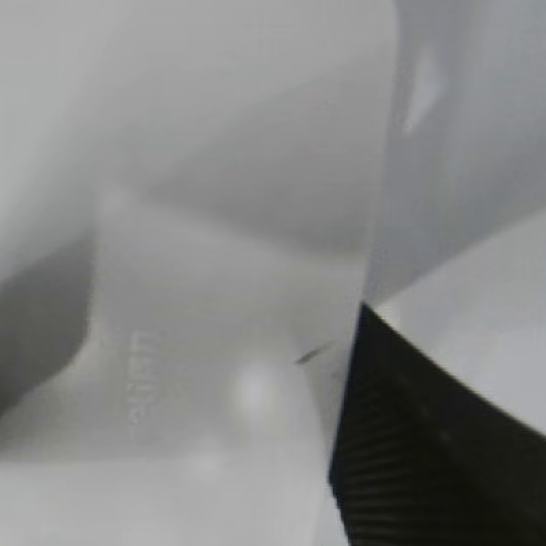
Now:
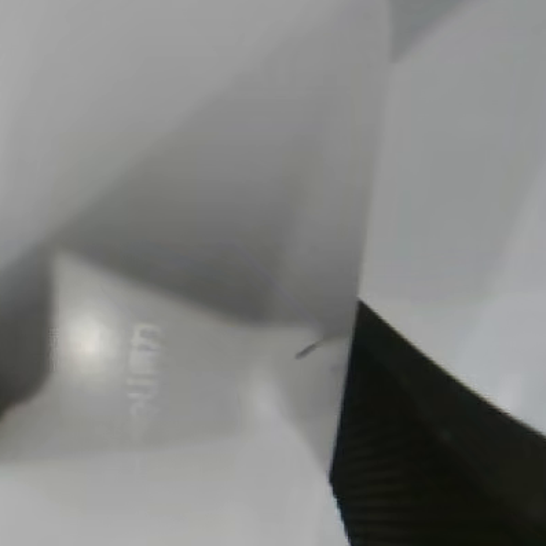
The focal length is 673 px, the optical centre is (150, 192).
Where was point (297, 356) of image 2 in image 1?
moved
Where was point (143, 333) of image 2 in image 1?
moved
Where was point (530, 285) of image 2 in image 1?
out of view
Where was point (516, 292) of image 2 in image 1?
out of view
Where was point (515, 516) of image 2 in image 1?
on the gripper
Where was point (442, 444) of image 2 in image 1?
on the gripper
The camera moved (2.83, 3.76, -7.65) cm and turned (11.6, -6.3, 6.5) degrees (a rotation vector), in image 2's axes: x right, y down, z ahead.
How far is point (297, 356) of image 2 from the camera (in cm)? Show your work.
Same point in image 1: it moved, so can't triangulate
Depth ≈ 10.7 cm
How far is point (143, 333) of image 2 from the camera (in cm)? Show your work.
Same point in image 1: it moved, so can't triangulate
Depth ≈ 10.7 cm
